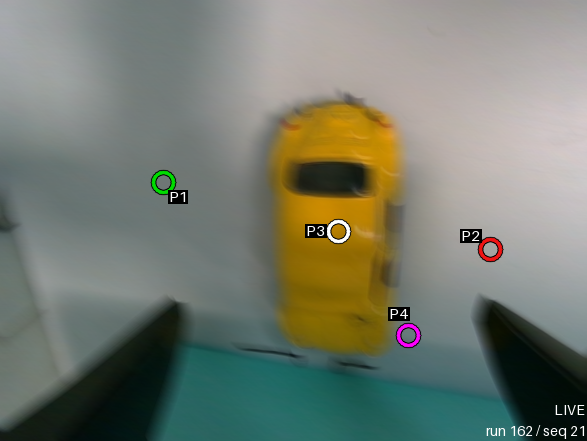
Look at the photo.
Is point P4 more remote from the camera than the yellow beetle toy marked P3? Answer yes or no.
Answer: yes
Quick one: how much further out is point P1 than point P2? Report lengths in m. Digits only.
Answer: 0.021
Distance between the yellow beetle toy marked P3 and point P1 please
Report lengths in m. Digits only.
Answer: 0.090
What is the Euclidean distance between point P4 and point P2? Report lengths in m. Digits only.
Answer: 0.052
